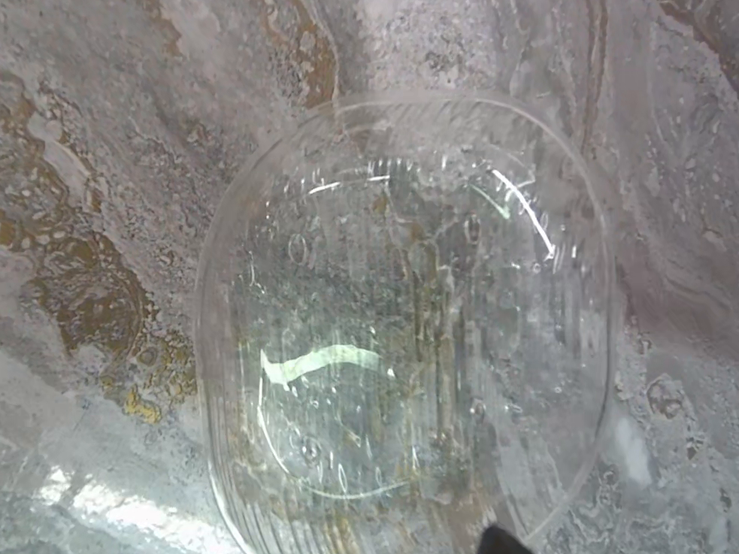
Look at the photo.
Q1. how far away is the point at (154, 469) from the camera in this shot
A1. approx. 14.3 cm

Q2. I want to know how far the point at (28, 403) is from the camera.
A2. approx. 12.2 cm

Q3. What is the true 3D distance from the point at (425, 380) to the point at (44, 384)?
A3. approx. 12.6 cm

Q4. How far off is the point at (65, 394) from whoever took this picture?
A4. approx. 12.7 cm

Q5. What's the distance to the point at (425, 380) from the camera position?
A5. approx. 19.0 cm

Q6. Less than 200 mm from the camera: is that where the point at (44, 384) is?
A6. yes

